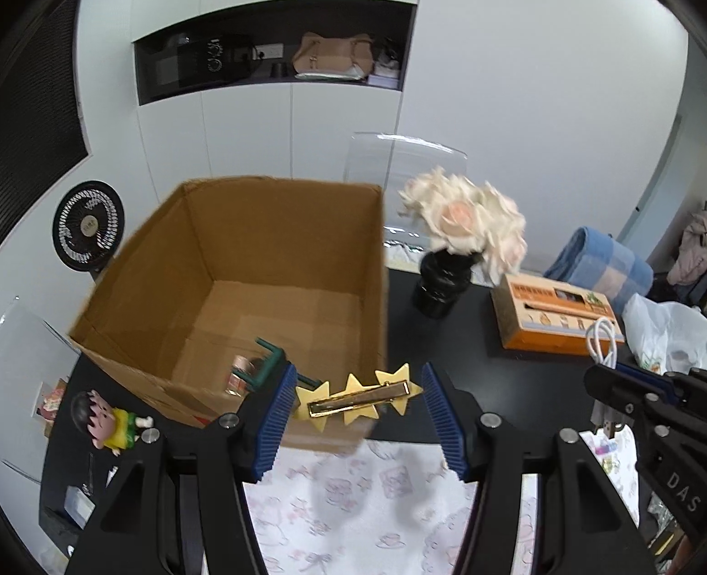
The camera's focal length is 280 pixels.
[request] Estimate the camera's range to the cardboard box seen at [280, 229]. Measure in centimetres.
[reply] about 36.5 cm
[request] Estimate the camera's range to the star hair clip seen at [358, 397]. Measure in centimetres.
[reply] about 10.7 cm
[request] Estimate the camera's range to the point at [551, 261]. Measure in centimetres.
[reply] about 129.1 cm
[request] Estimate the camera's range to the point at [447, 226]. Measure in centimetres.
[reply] about 31.4 cm
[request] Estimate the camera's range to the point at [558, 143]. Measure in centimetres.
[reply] about 82.6 cm
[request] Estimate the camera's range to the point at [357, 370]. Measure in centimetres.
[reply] about 37.1 cm
